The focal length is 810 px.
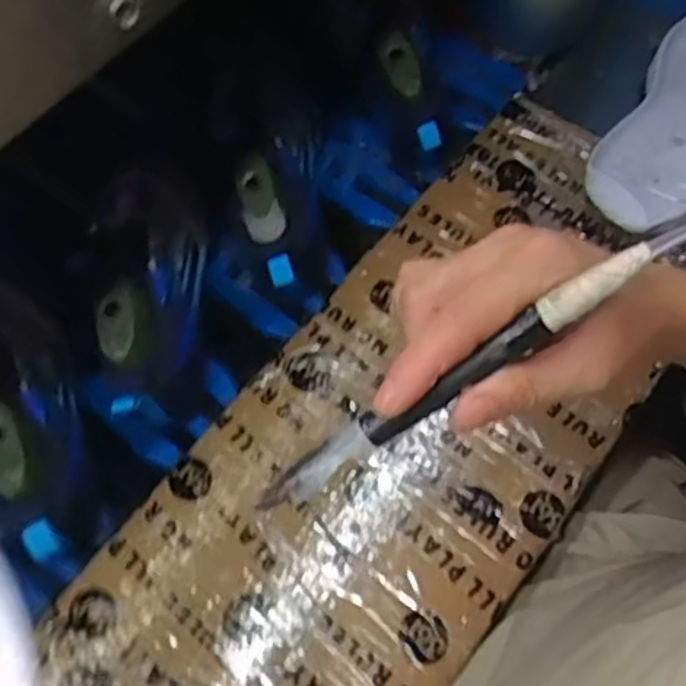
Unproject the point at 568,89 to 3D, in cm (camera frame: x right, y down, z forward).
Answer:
(23.4, -26.2, 82.2)

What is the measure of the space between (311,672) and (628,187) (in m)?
0.429

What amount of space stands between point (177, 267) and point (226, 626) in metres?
0.281

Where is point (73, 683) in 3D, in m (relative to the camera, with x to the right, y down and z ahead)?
(-0.172, 0.218, 0.542)

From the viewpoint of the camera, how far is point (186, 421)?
2.181 ft

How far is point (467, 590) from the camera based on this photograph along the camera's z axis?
0.555 m

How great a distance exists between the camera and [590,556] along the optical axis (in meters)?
0.591

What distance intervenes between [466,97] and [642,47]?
184mm

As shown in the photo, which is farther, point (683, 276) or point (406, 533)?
point (406, 533)

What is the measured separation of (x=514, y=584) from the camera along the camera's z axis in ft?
1.821

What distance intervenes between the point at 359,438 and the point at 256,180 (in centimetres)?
35.8

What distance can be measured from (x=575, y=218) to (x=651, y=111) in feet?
0.406

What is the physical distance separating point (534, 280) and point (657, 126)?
1.464 feet

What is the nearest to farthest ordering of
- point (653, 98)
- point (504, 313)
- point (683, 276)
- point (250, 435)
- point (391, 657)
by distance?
point (504, 313)
point (683, 276)
point (391, 657)
point (250, 435)
point (653, 98)

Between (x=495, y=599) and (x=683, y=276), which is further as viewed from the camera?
(x=495, y=599)

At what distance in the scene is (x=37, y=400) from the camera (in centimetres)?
60.2

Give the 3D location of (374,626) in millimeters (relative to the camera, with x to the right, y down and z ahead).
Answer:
(21, 186, 548)

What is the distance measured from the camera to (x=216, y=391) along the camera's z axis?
675 mm

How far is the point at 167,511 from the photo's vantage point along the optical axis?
0.587 meters

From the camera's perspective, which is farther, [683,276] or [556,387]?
[683,276]

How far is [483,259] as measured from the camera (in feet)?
1.074

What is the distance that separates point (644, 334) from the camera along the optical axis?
1.091 feet

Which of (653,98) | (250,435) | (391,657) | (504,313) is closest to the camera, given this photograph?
(504,313)
